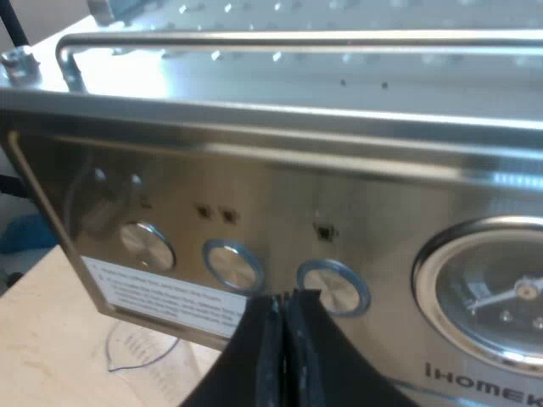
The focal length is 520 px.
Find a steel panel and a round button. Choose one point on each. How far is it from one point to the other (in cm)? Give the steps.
Steel panel: at (297, 195), depth: about 11.7 cm
Round button: at (333, 288), depth: about 13.2 cm
Gap in the image plane: about 2.5 cm
Depth gap = 13.2 - 11.7 = 1.5 cm
Total distance = sqrt(gap in the image plane^2 + depth gap^2) = sqrt(2.5^2 + 1.5^2) = 2.9 cm
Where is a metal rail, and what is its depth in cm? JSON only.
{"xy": [297, 38], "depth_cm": 11.7}
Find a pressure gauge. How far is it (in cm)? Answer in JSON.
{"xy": [501, 297], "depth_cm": 11.5}
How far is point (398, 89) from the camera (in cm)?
10.5
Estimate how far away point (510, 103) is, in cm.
9.4
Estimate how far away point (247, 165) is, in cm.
11.8
